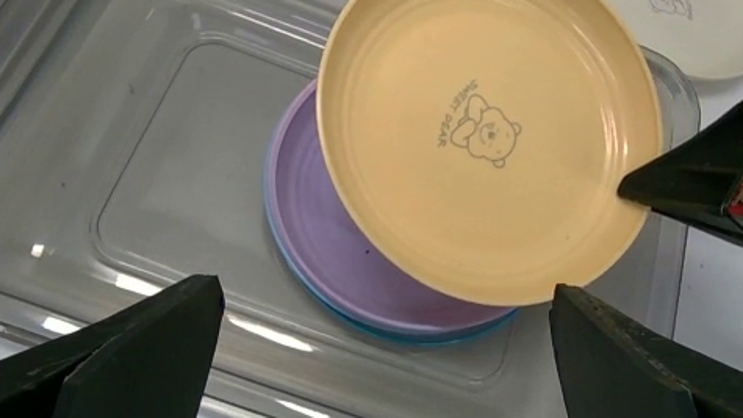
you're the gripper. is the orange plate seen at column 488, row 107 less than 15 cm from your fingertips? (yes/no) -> no
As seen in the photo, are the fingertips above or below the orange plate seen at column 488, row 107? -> below
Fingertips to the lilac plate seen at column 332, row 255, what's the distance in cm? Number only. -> 24
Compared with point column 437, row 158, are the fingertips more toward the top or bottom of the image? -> bottom
